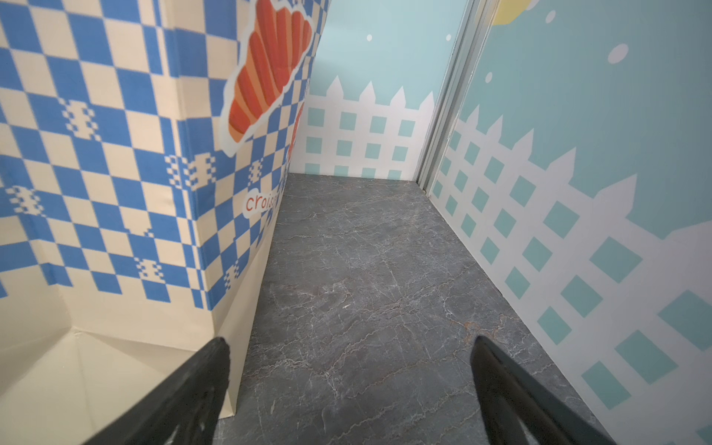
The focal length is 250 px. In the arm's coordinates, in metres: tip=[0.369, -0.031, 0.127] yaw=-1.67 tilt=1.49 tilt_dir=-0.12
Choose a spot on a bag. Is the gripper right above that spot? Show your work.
Bag: pixel (115, 173)
Spot straight below the gripper: below the image
Error right in the image ≈ -0.092 m
Error up in the image ≈ 0.032 m
Image right, in the arm's axes = (cos(yaw), sin(yaw)) = (cos(-1.67), sin(-1.67)) = (-0.099, -0.995)
Image up, in the arm's axes = (-sin(yaw), cos(yaw)) = (0.995, -0.099)
Move = error right × image right + error up × image up = -0.092 × (-0.099, -0.995) + 0.032 × (0.995, -0.099) = (0.041, 0.088) m
Target = tip + move = (0.369, -0.031) + (0.041, 0.088) = (0.410, 0.057) m
Distance to move = √(0.041² + 0.088²) = 0.097 m
Lined up (within 0.02 m)? 0.097 ≥ 0.02, so no
